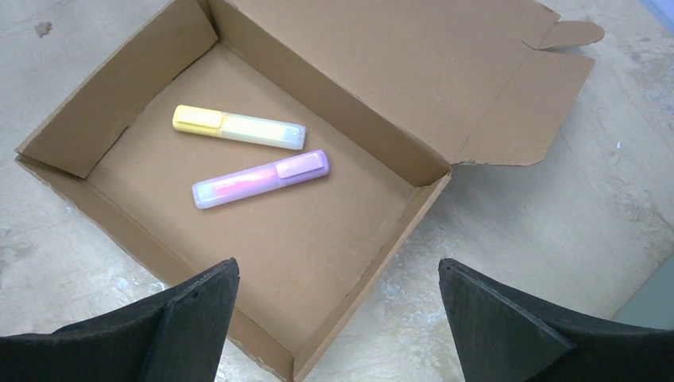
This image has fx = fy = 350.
The box at (424, 85), as compared with the purple highlighter at (216, 191), is found further to the right in the image.
Toward the box at (424, 85), the purple highlighter at (216, 191) must move in the image in this vertical direction: up.
